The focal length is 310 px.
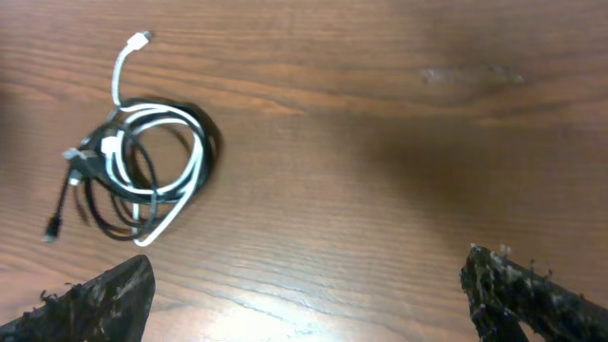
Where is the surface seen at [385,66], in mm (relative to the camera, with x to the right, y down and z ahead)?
(76, -93, 279)

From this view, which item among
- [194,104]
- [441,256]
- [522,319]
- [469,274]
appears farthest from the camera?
[194,104]

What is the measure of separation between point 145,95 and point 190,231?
0.497 feet

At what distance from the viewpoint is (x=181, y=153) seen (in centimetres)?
29.6

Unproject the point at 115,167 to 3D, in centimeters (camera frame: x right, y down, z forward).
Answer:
(-17.4, -0.2, 28.7)

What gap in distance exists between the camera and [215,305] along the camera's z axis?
25.9 centimetres

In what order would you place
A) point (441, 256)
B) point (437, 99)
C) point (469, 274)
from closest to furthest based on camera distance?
point (469, 274) → point (441, 256) → point (437, 99)

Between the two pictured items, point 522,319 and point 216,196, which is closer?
point 522,319

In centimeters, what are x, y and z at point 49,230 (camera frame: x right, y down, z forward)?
(-24.8, 6.0, 30.1)

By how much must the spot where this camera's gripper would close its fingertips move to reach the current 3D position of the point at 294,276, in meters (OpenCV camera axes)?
(-0.006, 0.053, 0.158)

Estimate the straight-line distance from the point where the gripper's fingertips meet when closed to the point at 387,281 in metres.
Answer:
0.17

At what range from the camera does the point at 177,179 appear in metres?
0.29

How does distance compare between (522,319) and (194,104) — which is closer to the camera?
(522,319)

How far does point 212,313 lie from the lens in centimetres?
25.8

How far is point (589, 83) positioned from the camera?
246mm

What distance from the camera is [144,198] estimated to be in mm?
279

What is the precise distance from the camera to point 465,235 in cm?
23.8

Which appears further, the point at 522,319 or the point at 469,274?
the point at 469,274

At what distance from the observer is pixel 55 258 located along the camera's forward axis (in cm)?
29.5

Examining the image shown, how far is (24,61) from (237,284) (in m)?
0.37

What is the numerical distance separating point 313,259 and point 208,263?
93mm

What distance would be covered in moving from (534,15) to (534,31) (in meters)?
0.02

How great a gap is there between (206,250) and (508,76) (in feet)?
0.98

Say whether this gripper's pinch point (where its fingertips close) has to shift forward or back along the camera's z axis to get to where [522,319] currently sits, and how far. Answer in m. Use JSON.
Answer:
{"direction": "back", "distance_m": 0.024}

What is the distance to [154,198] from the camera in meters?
0.27

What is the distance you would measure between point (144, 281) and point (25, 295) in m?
0.31

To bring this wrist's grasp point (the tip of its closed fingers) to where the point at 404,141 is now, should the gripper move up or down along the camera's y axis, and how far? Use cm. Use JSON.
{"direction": "up", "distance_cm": 5.9}
